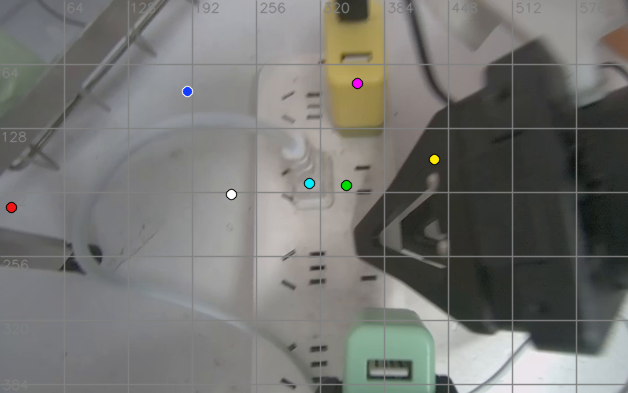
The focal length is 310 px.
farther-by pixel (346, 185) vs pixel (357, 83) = 3.5 cm
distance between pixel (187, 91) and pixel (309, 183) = 11.2 cm
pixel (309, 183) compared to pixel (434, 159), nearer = Pixel (434, 159)
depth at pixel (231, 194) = 19.4 cm
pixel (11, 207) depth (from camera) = 21.2 cm
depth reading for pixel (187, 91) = 21.7 cm
